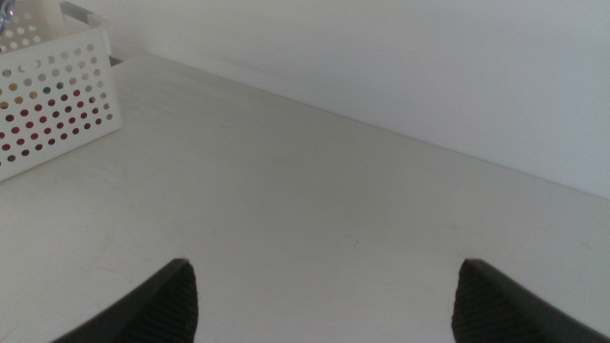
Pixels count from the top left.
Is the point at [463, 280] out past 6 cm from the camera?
Yes

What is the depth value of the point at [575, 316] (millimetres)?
377 mm

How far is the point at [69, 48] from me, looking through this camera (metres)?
0.498 m

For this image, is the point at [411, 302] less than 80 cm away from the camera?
Yes

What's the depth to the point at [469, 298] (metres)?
0.109 m

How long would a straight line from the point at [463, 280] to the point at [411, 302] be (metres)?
0.297 m

